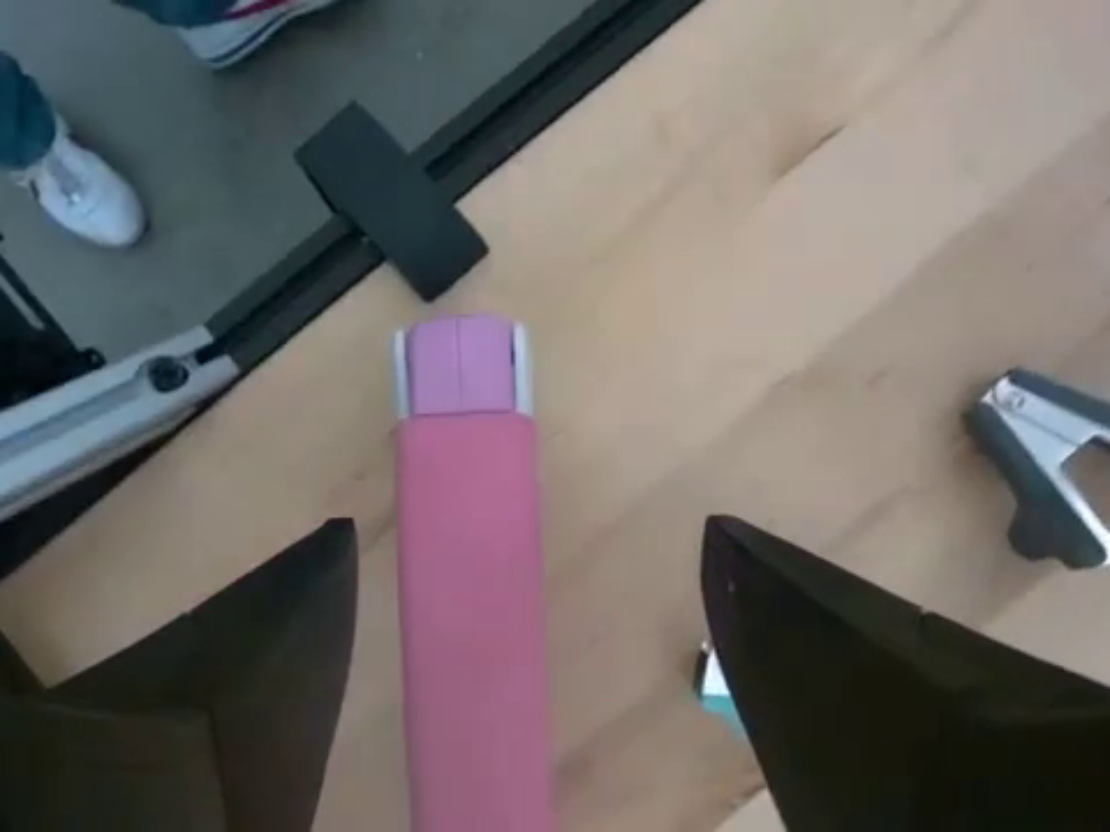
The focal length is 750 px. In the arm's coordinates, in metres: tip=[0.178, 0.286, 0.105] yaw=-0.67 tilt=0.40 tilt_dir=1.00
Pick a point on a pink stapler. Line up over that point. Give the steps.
Pink stapler: pixel (472, 576)
Where the gripper would land: (521, 507)
Offset right in the image ≈ -0.011 m
Offset up in the image ≈ -0.017 m
Image right, in the arm's axes = (cos(yaw), sin(yaw)) = (cos(-0.67), sin(-0.67)) = (0.784, -0.621)
Image up, in the arm's axes = (-sin(yaw), cos(yaw)) = (0.621, 0.784)
Move = offset right × image right + offset up × image up = -0.011 × (0.784, -0.621) + (-0.017) × (0.621, 0.784) = (-0.019, -0.006) m
New position = tip + move = (0.178, 0.286) + (-0.019, -0.006) = (0.159, 0.280) m
Distance to move = √((-0.019)² + (-0.006)²) = 0.01992 m
Lined up before moving (within 0.02 m)? 0.01992 < 0.02, so yes
